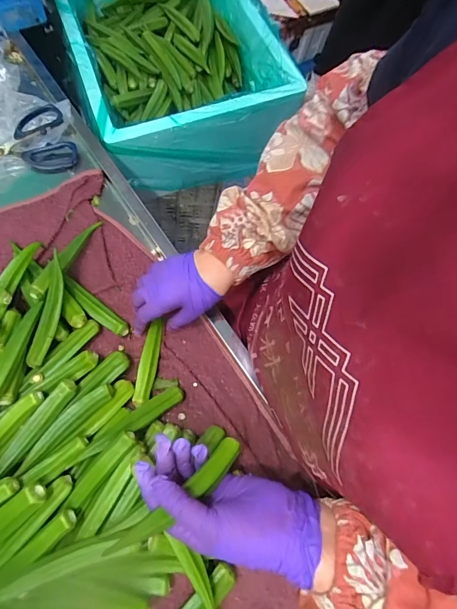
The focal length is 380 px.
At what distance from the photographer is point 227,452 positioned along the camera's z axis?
341 millimetres

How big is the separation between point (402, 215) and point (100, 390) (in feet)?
1.092

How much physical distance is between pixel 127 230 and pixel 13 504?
34.8 cm

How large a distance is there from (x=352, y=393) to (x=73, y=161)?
1.692 feet

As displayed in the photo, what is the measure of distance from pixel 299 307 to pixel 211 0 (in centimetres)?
83.1

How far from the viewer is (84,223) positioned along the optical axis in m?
0.508

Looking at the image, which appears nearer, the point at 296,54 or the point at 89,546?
the point at 89,546

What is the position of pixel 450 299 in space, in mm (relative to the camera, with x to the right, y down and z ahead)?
(99, -2, 189)

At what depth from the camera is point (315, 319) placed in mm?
258

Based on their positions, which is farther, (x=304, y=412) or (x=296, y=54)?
(x=296, y=54)

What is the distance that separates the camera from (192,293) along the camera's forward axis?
421 mm

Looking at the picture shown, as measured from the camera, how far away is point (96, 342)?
456 mm

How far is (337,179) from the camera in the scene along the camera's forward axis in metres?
0.259

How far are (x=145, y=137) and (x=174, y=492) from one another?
0.530 meters

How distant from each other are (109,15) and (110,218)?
61.5 cm

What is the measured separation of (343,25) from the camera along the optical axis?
1353mm

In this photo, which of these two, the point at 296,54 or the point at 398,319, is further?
the point at 296,54

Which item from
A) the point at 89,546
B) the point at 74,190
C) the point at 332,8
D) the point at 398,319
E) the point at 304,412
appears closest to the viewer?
the point at 398,319

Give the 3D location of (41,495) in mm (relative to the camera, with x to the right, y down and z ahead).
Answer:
(-179, 180, 340)

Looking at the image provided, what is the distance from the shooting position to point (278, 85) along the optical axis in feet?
2.258

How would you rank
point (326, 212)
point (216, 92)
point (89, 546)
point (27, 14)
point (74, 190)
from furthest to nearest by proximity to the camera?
point (216, 92) > point (27, 14) > point (74, 190) > point (89, 546) > point (326, 212)

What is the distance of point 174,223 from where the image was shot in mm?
1035

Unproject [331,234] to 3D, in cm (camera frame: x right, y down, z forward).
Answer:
(6.1, -4.3, 24.6)
